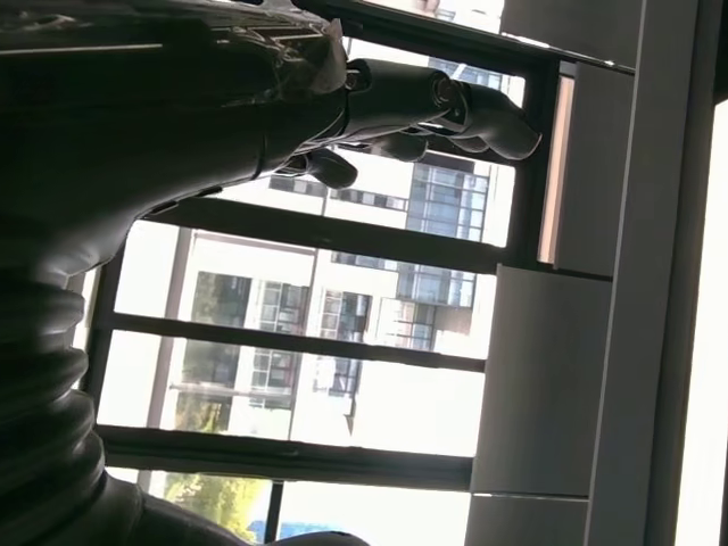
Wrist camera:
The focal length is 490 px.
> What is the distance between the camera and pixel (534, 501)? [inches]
about 82.9 inches
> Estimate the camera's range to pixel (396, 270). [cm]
about 231.0 centimeters
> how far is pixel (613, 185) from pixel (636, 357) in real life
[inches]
about 31.3 inches
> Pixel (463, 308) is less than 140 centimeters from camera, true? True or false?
false
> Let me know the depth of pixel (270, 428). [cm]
about 227.9 centimeters
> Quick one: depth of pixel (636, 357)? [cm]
about 206.8 centimeters
